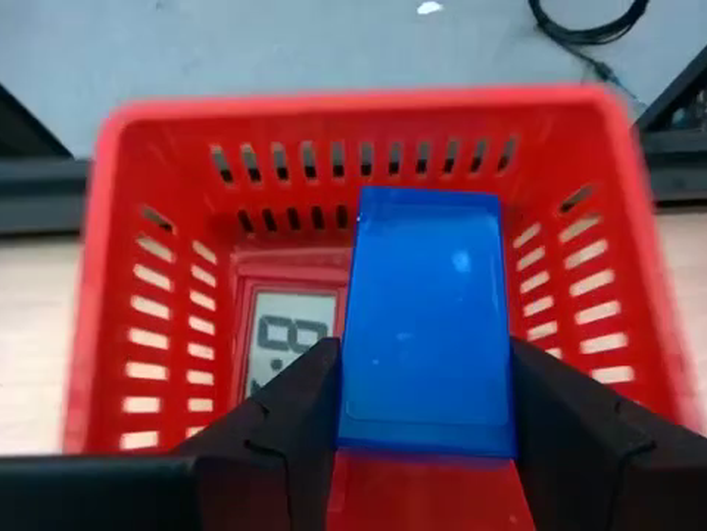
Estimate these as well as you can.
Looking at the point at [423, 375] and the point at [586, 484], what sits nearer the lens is the point at [586, 484].
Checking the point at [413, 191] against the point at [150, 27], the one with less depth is the point at [413, 191].
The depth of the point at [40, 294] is 151 millimeters.
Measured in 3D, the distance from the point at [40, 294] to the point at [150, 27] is 1251 millimeters.
